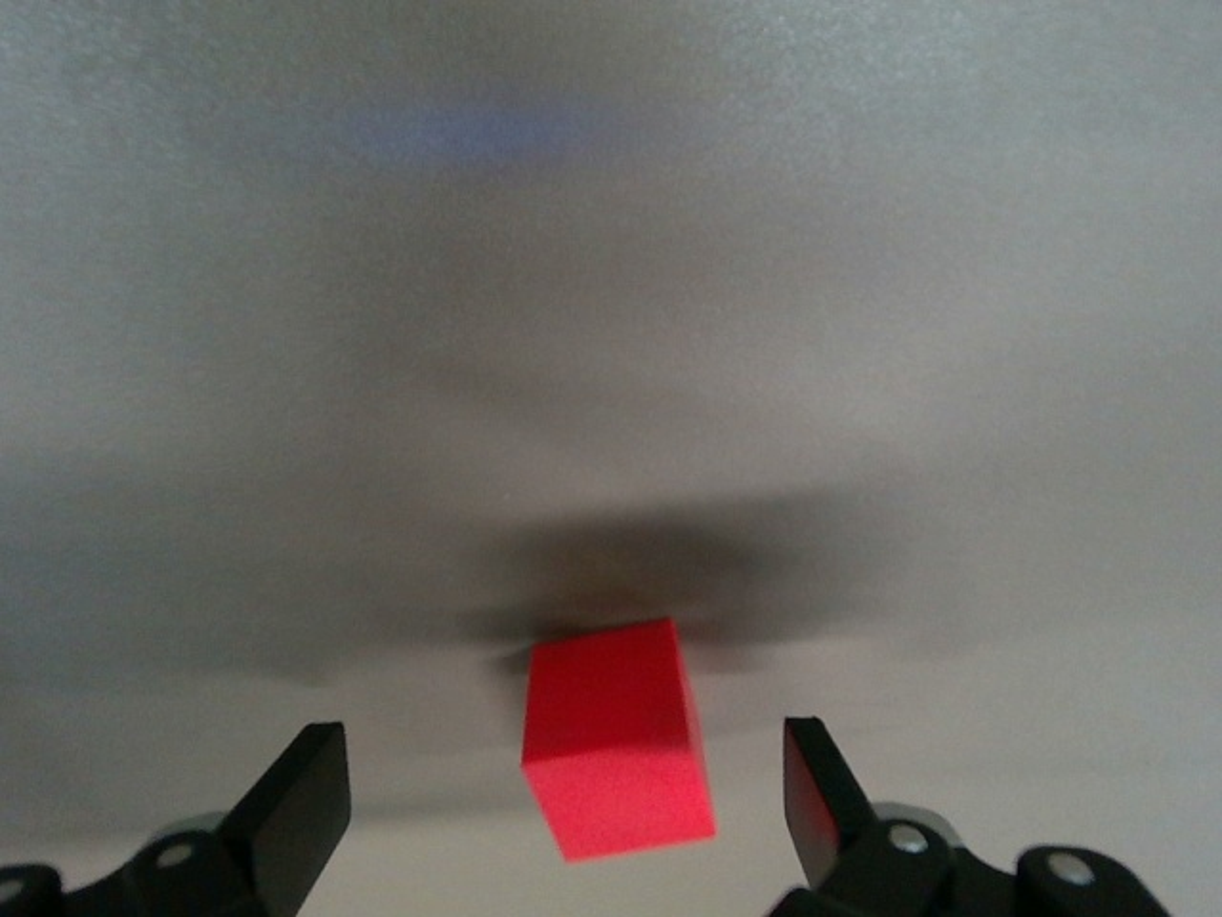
> I'd like to know the width of the red cube at pixel [613, 759]. Tell me briefly.
3.6 centimeters wide.
> distance camera the red cube at pixel [613, 759]
Tell me briefly.
Depth: 14.9 centimeters.
